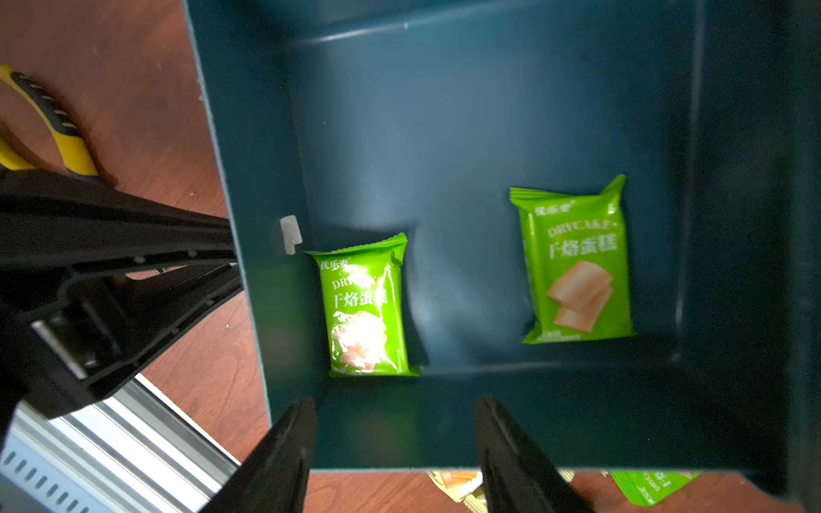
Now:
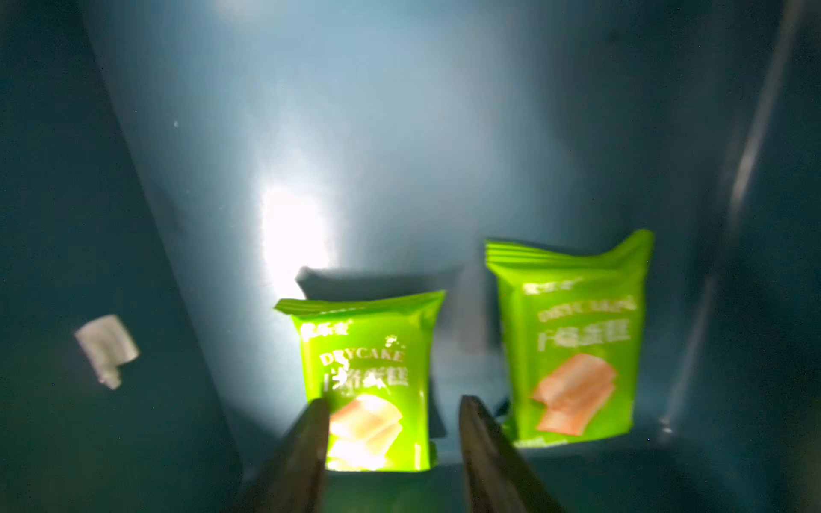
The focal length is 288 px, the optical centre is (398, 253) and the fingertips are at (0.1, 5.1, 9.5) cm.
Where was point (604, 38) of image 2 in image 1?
[579, 57]
